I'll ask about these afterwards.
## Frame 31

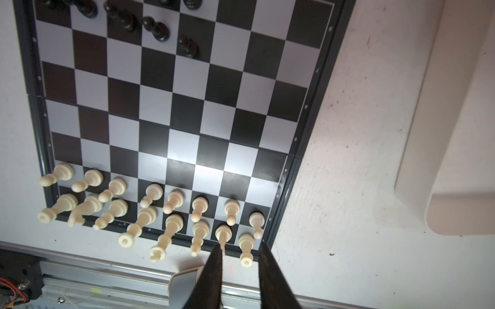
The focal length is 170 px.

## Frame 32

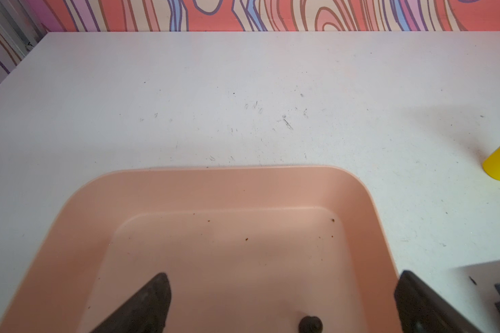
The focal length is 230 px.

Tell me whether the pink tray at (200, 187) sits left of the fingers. Yes
